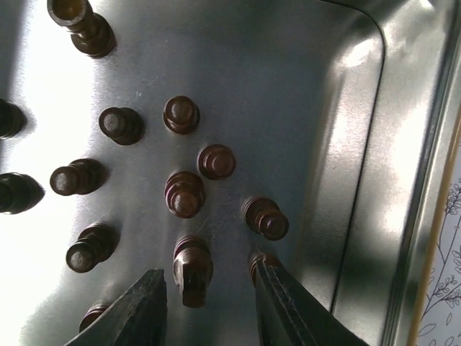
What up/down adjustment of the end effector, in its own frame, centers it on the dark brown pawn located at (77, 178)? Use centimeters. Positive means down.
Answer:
-2.3
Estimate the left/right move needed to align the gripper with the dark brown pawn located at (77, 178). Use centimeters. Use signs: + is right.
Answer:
-5.2
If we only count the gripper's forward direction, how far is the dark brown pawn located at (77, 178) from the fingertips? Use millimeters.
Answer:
28
